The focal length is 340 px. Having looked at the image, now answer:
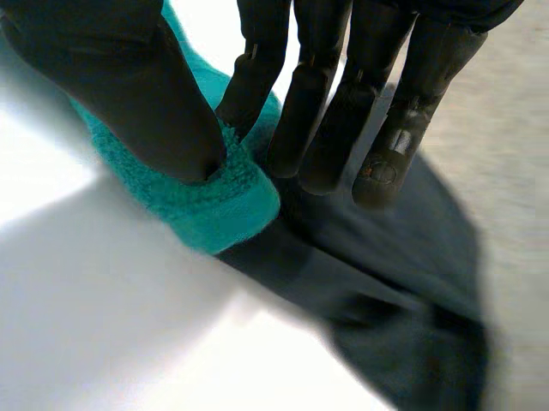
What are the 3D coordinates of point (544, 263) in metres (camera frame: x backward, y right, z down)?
(-0.624, 0.509, 0.113)

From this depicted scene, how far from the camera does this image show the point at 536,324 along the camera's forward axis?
26.84 inches

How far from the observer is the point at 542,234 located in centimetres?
60.3

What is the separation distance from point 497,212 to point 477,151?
0.412ft

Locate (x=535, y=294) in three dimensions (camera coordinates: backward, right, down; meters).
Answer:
(-0.657, 0.519, 0.182)

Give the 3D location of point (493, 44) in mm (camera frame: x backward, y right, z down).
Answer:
(-512, 340, -243)

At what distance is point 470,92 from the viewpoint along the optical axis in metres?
0.55

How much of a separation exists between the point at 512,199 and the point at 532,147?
0.321 feet

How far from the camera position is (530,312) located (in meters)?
0.68

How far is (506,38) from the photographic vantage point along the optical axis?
0.50 m

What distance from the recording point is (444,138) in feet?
1.97

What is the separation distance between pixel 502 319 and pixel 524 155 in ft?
1.20

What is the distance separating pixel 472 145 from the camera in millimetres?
586

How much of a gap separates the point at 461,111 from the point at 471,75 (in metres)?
0.06

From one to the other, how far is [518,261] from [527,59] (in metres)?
0.37

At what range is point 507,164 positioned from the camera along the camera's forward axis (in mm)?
576

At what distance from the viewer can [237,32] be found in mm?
347
